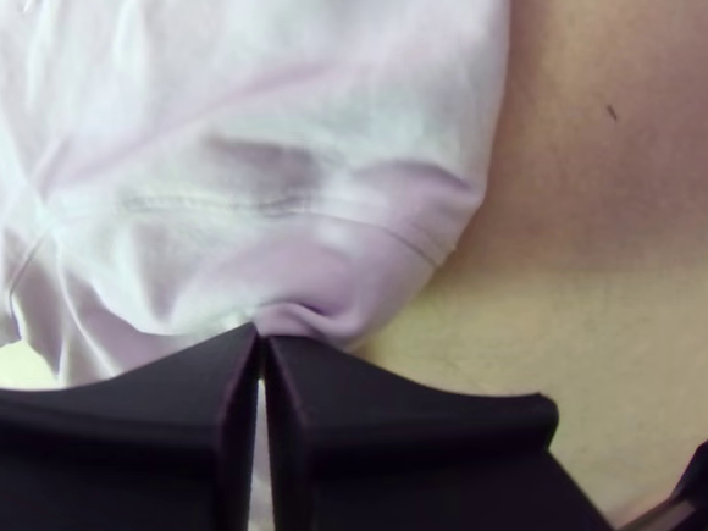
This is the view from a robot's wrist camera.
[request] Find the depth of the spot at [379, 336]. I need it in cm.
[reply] 12.0 centimetres
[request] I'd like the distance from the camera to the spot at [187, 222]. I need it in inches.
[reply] 4.2 inches
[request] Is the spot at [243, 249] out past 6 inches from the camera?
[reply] Nope
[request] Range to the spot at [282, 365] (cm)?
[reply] 7.3 centimetres
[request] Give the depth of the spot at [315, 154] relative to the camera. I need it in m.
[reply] 0.090 metres
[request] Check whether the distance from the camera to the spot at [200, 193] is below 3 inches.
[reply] Nope
